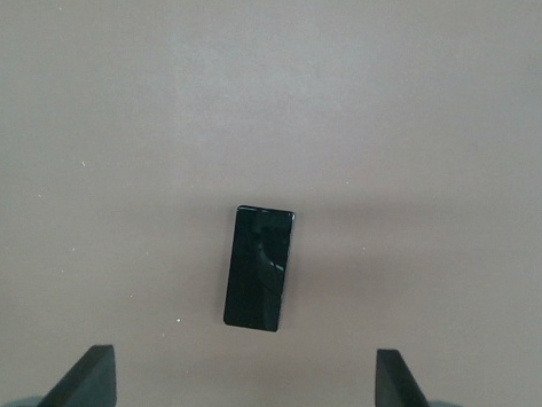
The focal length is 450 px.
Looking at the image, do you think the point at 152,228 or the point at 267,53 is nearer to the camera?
the point at 267,53

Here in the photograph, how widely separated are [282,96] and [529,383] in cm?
49.6

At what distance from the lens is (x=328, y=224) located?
0.559m

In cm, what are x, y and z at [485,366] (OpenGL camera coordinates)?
(28.2, -21.5, -57.8)

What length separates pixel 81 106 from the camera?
54.8cm

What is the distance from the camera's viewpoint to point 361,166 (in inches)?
21.51

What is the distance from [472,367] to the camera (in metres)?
0.579

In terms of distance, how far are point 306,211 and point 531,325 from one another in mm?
329

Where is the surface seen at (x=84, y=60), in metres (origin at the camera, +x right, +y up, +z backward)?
(-0.228, 0.175, -0.539)

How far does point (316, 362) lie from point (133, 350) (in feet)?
0.801

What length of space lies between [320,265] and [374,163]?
0.477 ft

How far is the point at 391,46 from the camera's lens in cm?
52.3

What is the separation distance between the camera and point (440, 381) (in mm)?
583

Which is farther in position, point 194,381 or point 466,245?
point 194,381

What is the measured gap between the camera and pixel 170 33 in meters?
0.531

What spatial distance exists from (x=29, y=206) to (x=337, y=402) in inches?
18.81

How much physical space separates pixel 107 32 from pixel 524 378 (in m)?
0.692

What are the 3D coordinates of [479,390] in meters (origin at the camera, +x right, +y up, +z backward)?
(0.277, -0.248, -0.583)

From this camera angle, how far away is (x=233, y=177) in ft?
1.820

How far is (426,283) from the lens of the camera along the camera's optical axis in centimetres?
56.5

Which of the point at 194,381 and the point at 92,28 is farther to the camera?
the point at 194,381
